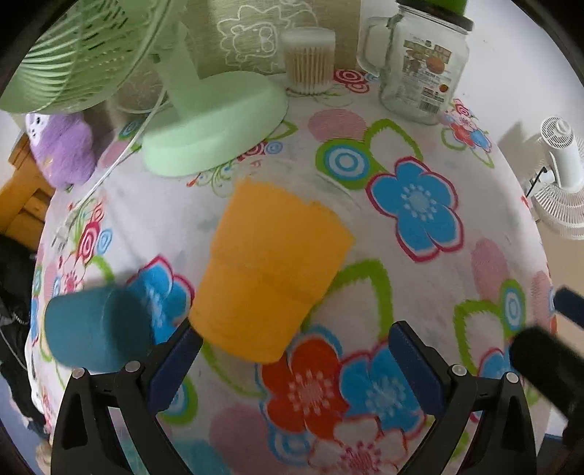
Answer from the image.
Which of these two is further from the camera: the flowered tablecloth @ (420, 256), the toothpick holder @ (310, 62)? The toothpick holder.
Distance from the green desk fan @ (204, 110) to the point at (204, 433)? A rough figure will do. 11 inches.
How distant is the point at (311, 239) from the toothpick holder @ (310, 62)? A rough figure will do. 8 inches.
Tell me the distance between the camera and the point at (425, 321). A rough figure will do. 5 inches.
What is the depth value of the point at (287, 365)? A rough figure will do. 5 inches.
